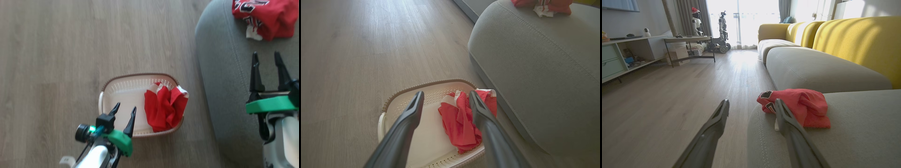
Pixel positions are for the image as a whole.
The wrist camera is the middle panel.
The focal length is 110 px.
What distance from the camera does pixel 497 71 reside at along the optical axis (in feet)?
1.402

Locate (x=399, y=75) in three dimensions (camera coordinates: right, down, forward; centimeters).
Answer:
(-24.0, -2.7, 55.2)

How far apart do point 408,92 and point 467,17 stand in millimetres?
969

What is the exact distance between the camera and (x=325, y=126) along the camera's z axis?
14.85 inches

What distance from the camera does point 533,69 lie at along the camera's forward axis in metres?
0.316

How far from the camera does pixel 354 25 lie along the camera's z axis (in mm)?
732

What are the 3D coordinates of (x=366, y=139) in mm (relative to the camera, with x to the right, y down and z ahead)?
(-282, 200, 375)

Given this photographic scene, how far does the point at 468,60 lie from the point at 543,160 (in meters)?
0.577

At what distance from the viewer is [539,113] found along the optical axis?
0.321 m

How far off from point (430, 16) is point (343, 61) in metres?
0.697

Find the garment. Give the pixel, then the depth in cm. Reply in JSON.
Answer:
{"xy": [461, 120], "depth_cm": 35.4}

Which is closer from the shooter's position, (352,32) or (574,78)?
(574,78)

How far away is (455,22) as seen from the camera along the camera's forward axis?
0.948m

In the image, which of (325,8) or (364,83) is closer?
(364,83)

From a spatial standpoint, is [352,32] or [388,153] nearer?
[388,153]

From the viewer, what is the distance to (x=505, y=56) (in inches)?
15.15

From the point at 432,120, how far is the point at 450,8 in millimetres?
1115

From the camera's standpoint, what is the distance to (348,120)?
15.78 inches

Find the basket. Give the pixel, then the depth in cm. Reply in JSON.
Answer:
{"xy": [406, 93], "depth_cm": 34.0}
